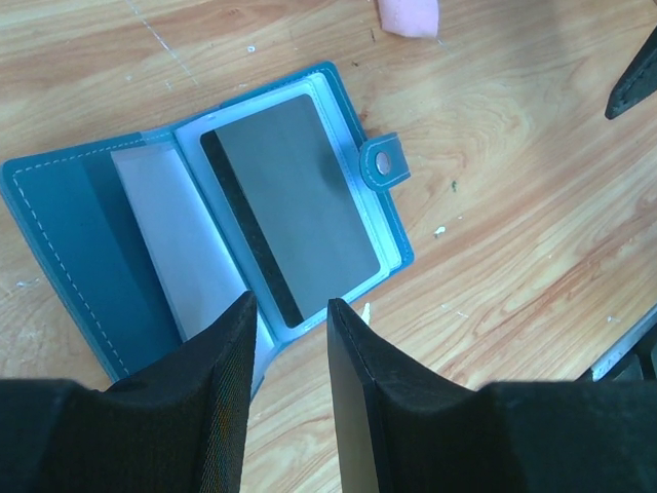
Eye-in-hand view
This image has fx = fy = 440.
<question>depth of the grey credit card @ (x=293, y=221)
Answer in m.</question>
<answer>0.183 metres.</answer>
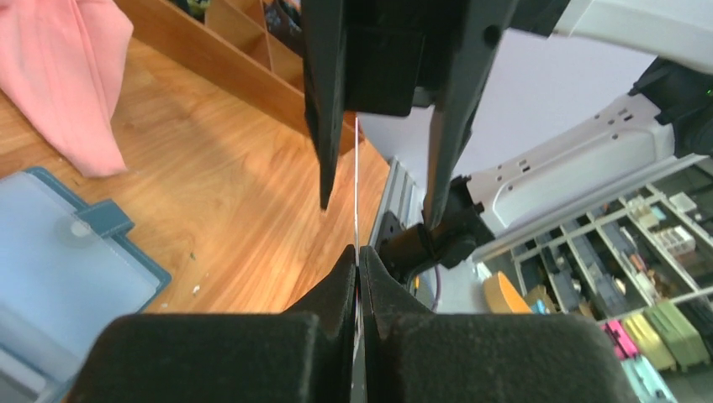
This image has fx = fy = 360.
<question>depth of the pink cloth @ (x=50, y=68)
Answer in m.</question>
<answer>0.244 metres.</answer>
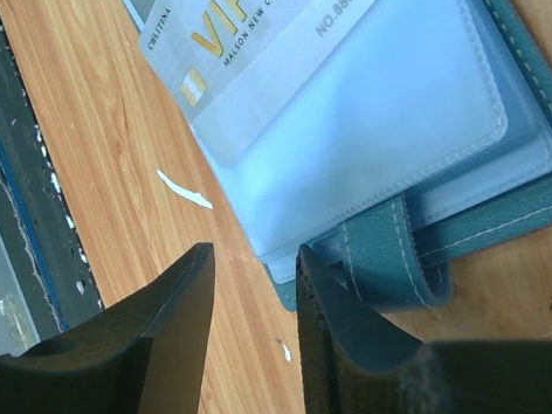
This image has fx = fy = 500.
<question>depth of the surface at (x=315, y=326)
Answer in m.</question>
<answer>0.091 metres.</answer>
